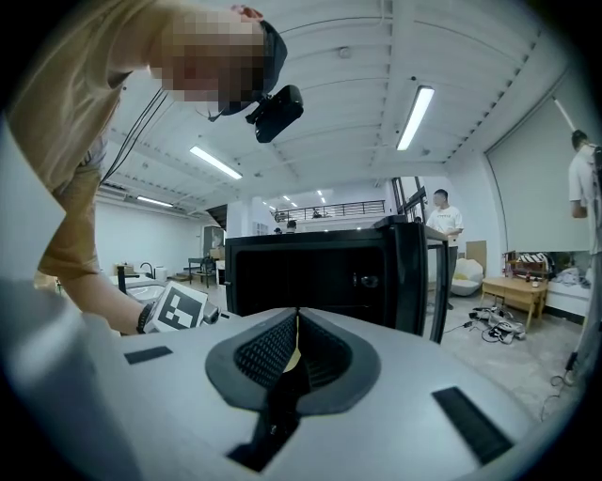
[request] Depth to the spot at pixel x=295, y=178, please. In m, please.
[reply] 3.369m
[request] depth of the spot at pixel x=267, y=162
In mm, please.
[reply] 2721mm
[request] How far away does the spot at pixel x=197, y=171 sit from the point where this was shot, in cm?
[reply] 266.5cm
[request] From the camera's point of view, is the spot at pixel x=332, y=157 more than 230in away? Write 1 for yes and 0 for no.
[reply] 0
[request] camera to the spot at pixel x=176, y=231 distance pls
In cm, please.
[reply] 431.0cm
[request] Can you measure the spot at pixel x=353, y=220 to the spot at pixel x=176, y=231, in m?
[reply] 6.437m
